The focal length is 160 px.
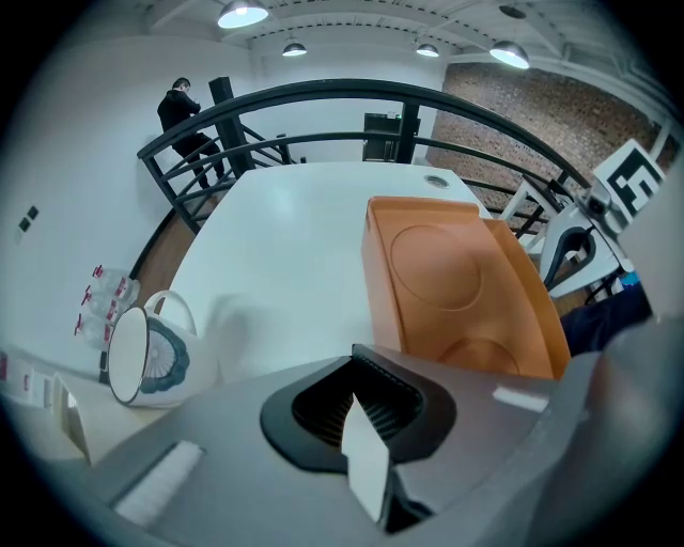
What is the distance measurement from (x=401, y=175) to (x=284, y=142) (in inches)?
22.56

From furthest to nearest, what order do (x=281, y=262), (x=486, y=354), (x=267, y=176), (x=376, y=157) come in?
(x=376, y=157), (x=267, y=176), (x=281, y=262), (x=486, y=354)

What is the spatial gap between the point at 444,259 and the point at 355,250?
119 mm

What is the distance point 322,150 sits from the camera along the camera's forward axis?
2950 mm

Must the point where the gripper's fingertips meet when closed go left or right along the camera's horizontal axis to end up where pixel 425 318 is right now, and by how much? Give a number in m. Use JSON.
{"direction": "right", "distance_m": 0.042}

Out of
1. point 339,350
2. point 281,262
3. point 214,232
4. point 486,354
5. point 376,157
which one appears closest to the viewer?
point 486,354

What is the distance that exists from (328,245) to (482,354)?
0.202 meters

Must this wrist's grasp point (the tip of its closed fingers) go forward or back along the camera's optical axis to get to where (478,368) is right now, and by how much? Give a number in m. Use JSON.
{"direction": "back", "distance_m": 0.033}

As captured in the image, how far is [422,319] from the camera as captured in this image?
95 millimetres

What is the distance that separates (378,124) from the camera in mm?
2456

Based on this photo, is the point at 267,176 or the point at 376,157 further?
the point at 376,157

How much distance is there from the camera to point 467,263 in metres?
0.119

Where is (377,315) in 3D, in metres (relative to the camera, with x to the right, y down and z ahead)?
(0.028, 0.041, 0.145)

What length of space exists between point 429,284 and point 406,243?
0.132 feet

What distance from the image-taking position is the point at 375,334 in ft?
0.490

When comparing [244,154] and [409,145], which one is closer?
[409,145]

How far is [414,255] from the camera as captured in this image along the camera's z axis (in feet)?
0.402

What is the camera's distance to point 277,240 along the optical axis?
225 mm

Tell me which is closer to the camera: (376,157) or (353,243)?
(353,243)

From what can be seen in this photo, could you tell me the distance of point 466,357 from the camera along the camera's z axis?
0.266ft

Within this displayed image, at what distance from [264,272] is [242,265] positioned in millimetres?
40

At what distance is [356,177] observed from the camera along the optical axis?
33.2 centimetres

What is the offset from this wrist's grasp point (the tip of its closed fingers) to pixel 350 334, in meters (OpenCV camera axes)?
(-0.005, 0.011, 0.047)

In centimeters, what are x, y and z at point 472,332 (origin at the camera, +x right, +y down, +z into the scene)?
(8.4, 4.1, 8.9)

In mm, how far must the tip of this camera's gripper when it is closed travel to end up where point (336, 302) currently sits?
72

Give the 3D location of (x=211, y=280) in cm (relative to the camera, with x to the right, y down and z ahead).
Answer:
(-18.9, 1.3, 18.7)

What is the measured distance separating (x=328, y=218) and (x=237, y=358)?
0.743 ft
